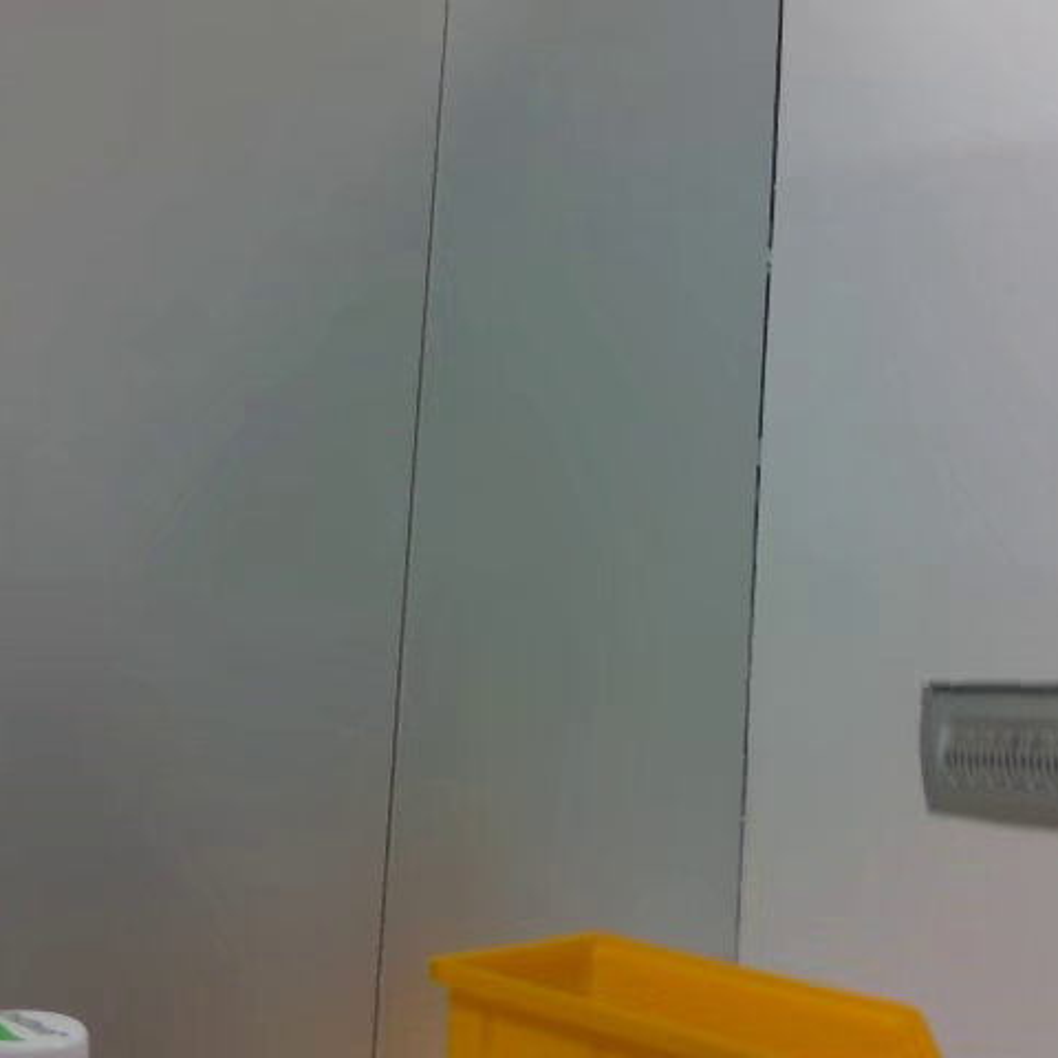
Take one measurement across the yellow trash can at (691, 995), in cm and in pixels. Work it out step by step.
True size: about 19.7 cm
Edges: (446, 995), (862, 995)
Size in pixels = 862 - 446 = 416 px
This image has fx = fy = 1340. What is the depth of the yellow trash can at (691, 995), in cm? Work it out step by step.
Distance = focal length * true size / size in pixels = 1340 * 19.7 / 416 = 63.5 cm
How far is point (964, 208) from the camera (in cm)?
96.0
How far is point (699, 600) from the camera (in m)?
0.958
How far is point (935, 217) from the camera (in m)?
0.972
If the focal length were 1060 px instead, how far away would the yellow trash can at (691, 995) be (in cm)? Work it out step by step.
Distance = focal length * true size / size in pixels = 1060 * 19.7 / 416 = 50.2 cm
